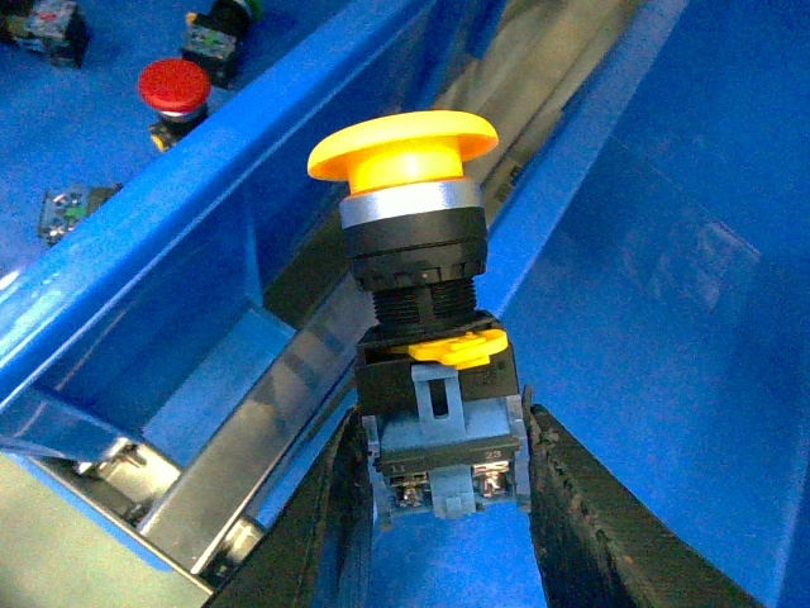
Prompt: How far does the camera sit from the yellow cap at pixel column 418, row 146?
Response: 8.6 centimetres

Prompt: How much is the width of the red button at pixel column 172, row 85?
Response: 3.9 centimetres

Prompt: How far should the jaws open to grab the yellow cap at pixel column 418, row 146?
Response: 1.1 centimetres

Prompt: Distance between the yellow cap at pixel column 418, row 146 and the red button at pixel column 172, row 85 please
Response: 26.7 centimetres

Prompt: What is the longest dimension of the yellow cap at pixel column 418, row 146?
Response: 3.4 centimetres

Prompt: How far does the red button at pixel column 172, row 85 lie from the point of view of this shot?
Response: 29.0 centimetres

